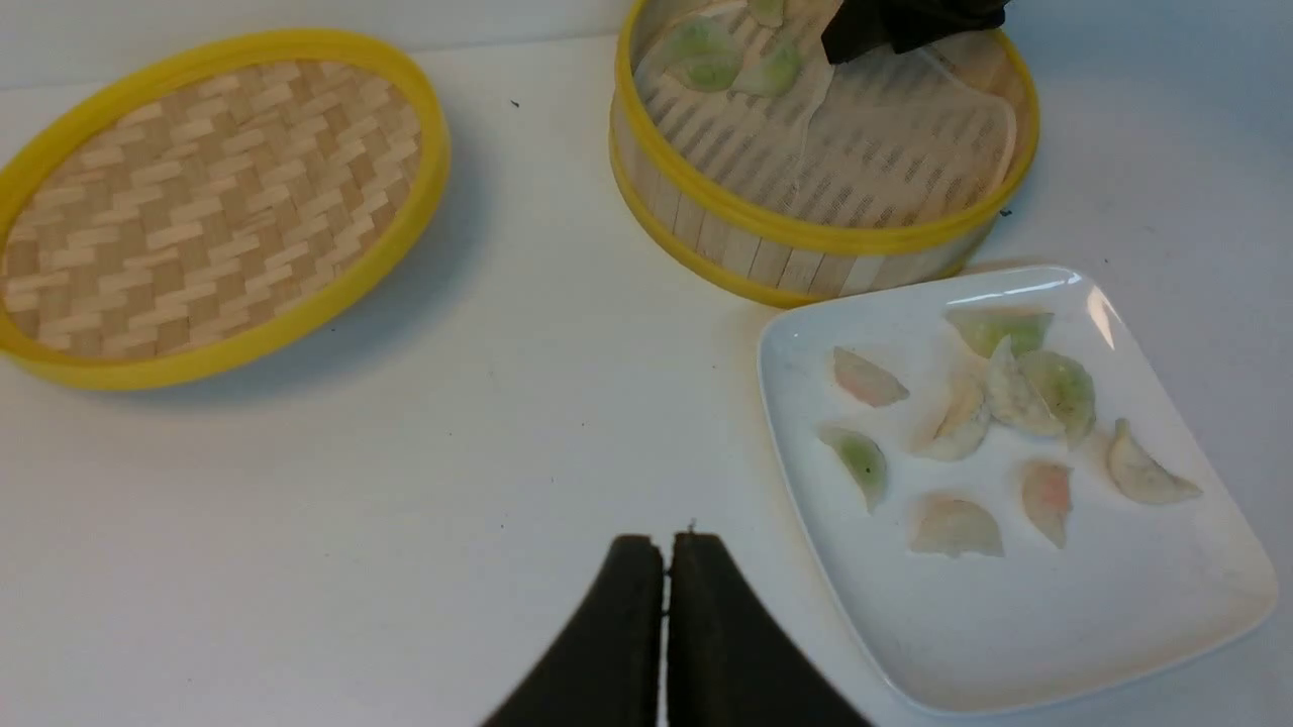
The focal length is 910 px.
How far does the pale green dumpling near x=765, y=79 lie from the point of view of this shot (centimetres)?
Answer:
About 60.8 centimetres from the camera.
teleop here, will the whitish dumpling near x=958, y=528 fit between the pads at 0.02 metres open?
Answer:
nope
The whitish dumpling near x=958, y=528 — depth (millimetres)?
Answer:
Approximately 483 millimetres.
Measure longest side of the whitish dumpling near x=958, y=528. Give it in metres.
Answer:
0.043 metres end to end.
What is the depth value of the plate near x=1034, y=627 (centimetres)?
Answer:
46.4 centimetres from the camera.
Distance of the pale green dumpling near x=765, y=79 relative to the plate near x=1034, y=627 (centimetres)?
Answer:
Close to 37.5 centimetres.
